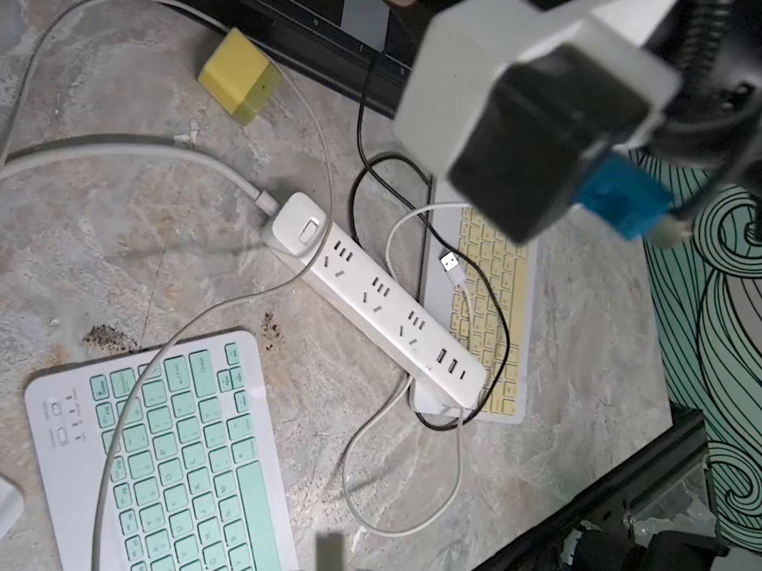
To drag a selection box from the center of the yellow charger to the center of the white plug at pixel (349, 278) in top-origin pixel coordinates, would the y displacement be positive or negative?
positive
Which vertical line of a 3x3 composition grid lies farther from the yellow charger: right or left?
right
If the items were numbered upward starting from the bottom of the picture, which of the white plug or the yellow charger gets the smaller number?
the white plug
